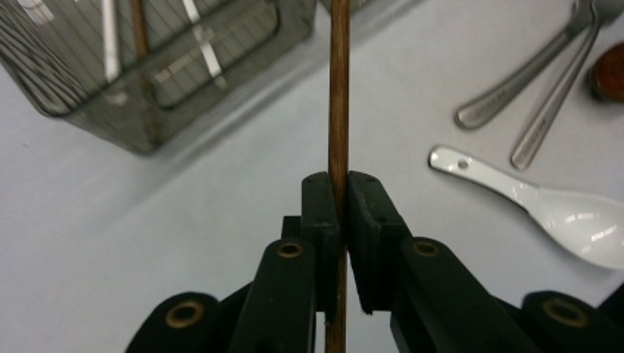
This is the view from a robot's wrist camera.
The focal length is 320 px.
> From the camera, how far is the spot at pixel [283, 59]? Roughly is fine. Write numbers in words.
twenty-two centimetres
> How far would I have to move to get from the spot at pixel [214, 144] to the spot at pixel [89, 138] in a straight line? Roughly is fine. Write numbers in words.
eight centimetres
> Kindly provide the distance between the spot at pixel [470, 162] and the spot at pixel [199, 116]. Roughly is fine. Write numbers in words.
eighteen centimetres
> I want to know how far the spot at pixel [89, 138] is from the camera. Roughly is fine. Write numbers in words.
twenty-one centimetres
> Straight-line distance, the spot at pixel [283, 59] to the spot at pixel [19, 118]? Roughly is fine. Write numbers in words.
eighteen centimetres
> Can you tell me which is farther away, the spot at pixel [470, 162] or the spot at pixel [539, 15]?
the spot at pixel [539, 15]
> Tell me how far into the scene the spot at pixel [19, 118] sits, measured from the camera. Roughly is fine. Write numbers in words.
twenty-one centimetres
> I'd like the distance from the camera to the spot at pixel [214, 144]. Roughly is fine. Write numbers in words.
twenty-one centimetres
